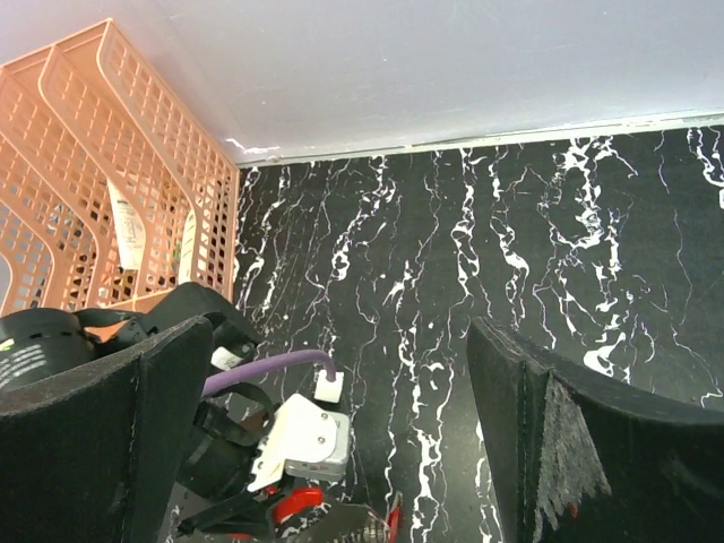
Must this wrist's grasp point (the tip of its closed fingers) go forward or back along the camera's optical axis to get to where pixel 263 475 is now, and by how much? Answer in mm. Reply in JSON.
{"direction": "forward", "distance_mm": 162}

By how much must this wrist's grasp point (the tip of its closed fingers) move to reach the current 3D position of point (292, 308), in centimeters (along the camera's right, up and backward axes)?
(-8.3, -2.6, -43.0)

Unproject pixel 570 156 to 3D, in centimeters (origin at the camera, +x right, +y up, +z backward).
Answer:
(25.7, 14.7, -54.7)

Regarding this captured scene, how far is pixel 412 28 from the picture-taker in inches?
19.92

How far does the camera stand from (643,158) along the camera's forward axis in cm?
51.5

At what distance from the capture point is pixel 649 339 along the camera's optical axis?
1.407 feet

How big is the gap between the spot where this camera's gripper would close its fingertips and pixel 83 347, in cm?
21.1

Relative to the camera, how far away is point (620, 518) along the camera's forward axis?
0.226 ft

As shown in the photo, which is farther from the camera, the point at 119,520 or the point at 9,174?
the point at 9,174

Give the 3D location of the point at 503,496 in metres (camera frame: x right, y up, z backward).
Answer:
(0.036, -0.057, -0.114)

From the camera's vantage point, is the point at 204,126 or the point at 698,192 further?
the point at 204,126

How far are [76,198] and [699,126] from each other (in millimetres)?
788

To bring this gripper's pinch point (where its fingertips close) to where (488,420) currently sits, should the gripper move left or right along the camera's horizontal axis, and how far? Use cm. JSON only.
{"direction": "right", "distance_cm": 4.3}

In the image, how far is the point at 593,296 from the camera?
46.4 centimetres

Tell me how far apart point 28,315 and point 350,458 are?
0.324m

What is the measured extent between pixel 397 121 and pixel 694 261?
15.57 inches

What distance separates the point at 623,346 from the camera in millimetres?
434

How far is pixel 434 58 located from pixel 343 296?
0.310 m

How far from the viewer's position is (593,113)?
55.2 centimetres

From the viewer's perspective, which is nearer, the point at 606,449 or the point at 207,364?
the point at 606,449

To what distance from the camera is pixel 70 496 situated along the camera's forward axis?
73 mm

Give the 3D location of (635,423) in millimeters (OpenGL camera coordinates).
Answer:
(38, -21, -61)

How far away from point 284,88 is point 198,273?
0.279 m

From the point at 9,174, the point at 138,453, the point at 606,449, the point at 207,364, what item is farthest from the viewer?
the point at 9,174

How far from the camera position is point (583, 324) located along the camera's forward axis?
0.455 metres

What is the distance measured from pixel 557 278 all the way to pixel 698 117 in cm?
26.3

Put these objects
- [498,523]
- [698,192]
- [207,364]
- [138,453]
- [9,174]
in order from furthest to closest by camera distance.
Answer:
[9,174] → [698,192] → [498,523] → [207,364] → [138,453]
